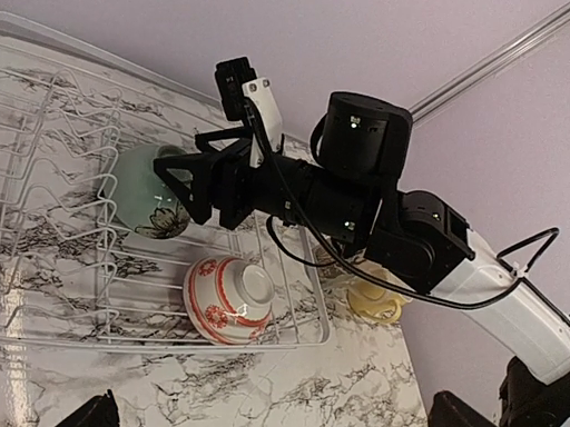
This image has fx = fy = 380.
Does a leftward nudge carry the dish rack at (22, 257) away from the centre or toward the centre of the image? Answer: away from the centre
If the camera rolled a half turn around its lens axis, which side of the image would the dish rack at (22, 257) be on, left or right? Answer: right
